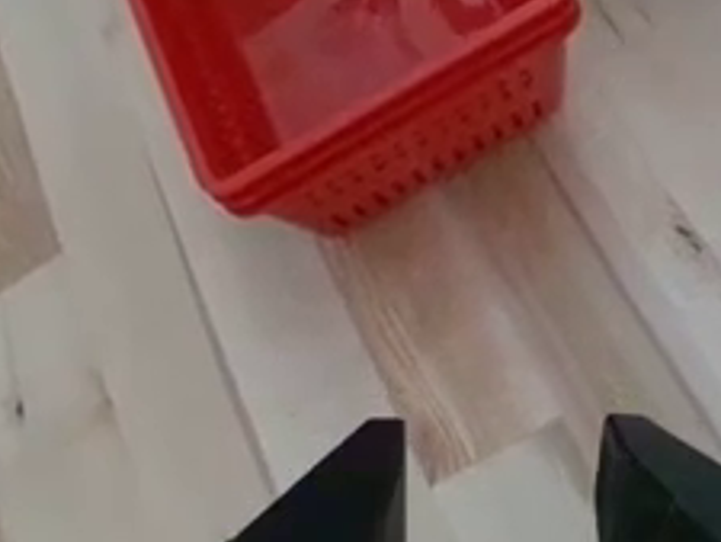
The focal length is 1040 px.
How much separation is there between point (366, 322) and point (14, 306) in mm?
142

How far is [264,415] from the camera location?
33.5cm

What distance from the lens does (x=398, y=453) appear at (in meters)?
0.096

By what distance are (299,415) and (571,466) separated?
0.088 meters

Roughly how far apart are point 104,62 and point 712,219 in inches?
9.72

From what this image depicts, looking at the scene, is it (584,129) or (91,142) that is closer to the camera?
(584,129)

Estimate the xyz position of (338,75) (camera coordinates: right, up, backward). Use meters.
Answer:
(-0.007, 0.068, -0.366)

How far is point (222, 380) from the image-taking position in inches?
13.61

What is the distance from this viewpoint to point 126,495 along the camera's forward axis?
0.343 metres

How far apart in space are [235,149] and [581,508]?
0.474 feet

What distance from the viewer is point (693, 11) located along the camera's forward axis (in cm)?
33.4

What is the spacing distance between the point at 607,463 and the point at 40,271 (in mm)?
327

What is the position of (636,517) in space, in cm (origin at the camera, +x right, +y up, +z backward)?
(2.4, -2.1, -8.9)

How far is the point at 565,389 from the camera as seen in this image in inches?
11.90

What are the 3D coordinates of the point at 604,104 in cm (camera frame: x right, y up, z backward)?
(7.8, 5.3, -33.3)

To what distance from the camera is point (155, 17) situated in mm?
322

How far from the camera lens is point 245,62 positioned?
0.382m

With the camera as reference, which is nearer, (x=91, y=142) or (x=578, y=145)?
(x=578, y=145)

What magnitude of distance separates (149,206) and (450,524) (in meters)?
0.165

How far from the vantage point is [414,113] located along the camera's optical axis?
0.934 feet
